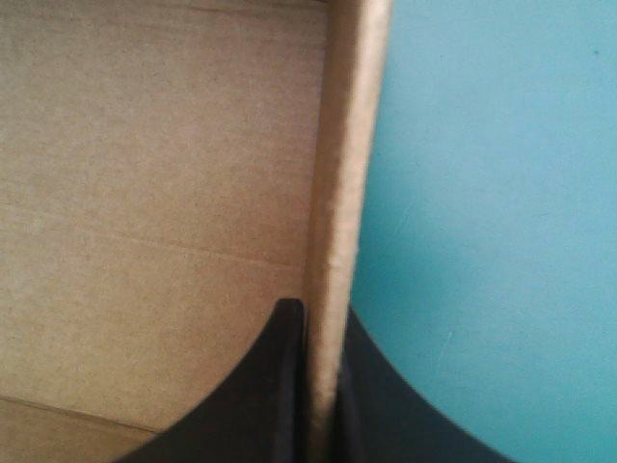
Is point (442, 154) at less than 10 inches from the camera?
Yes.
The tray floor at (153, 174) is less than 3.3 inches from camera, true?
No.
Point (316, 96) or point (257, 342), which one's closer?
point (257, 342)
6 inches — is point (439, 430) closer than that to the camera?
Yes.
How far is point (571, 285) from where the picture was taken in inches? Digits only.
7.4
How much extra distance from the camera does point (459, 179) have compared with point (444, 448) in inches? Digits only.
5.1
